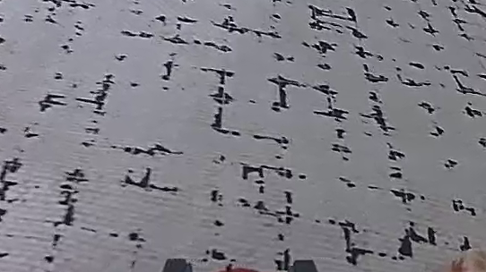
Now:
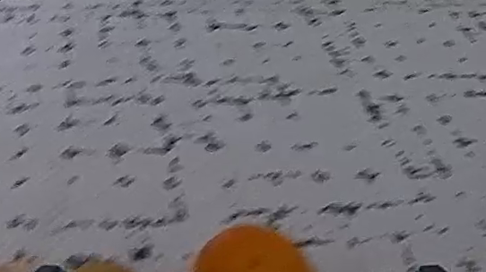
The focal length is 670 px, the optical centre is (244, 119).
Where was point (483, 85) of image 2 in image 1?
out of view
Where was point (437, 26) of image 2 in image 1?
out of view
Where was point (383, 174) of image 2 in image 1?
out of view
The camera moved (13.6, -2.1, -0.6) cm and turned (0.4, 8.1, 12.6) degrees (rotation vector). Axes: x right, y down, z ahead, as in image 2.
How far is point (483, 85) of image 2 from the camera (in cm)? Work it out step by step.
Match in image 1: out of view, so can't triangulate
Depth ≈ 38.6 cm
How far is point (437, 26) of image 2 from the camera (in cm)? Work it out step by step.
Match in image 1: out of view, so can't triangulate
Depth ≈ 44.0 cm
